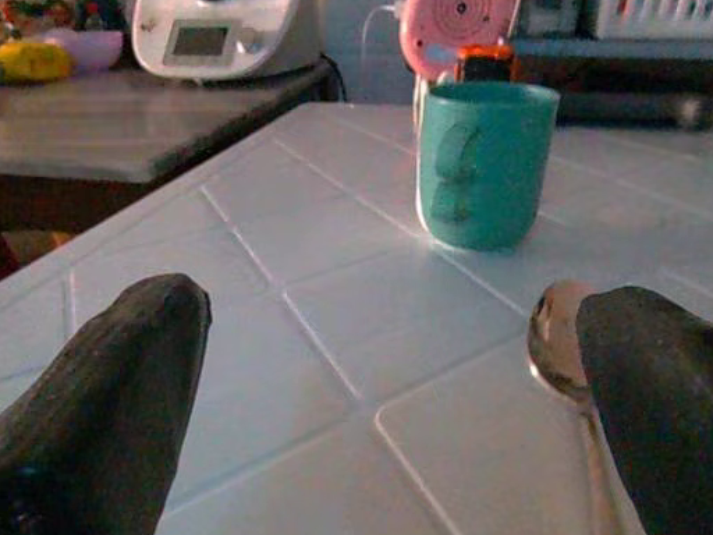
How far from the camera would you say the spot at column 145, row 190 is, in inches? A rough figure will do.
22 inches
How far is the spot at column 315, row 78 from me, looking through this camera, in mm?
997 millimeters
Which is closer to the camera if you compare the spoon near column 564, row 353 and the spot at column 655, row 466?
the spot at column 655, row 466
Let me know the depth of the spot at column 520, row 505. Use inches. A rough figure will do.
7 inches
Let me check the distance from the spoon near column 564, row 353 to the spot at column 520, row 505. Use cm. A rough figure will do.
8 centimeters
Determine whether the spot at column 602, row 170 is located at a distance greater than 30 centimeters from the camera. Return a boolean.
true
